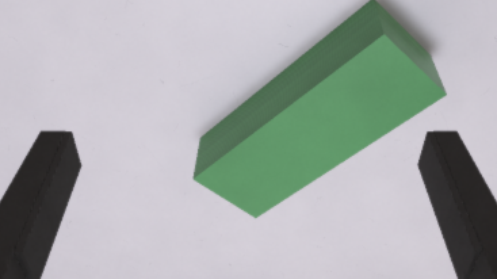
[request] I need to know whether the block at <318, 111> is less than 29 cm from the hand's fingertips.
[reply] yes
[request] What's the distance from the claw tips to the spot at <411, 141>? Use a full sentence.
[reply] From the fingertips, the distance to the spot at <411, 141> comes to 22.7 cm.
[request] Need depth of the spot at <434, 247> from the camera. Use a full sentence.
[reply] In camera coordinates, the spot at <434, 247> has a depth of 40.8 cm.
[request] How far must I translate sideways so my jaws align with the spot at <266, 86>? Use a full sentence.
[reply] The left/right gap between the gripper fingers and the spot at <266, 86> measures 0.7 cm to the right.
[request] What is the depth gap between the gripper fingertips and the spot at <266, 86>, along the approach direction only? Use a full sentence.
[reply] Looking down the gripper's axis, the fingertips are behind the spot at <266, 86> by 14.9 cm.
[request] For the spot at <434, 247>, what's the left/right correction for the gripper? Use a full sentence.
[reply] The off-center distance of the spot at <434, 247> from the gripper centerline is 14.2 cm to the right.
